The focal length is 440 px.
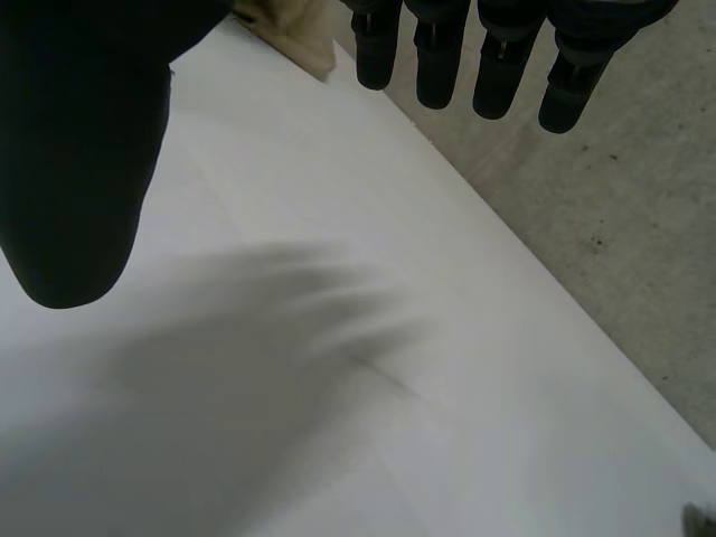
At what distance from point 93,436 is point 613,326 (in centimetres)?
65.1

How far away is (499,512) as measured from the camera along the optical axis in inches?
8.22

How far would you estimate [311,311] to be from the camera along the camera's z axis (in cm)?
22.5

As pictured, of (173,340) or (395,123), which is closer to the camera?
(173,340)

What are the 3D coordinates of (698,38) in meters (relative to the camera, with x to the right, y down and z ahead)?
(0.424, -0.279, 0.538)

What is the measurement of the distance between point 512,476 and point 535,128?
0.56m

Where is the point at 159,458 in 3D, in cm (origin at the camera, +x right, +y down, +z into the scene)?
(-5.8, 5.8, 13.0)

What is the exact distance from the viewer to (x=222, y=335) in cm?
17.8

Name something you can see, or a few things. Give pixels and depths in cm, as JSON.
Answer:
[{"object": "tan cloth", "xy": [293, 31], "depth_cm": 55.7}]

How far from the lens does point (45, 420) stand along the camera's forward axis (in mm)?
119

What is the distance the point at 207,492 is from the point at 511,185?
2.122 feet

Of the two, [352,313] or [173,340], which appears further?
[352,313]

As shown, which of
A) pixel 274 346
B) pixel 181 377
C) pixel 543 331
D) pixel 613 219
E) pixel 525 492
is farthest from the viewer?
pixel 613 219

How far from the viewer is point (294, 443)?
164mm

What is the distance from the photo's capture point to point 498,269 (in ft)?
1.57

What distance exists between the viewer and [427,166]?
0.60m

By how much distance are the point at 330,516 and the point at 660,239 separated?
0.60m

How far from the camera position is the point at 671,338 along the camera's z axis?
0.57 meters
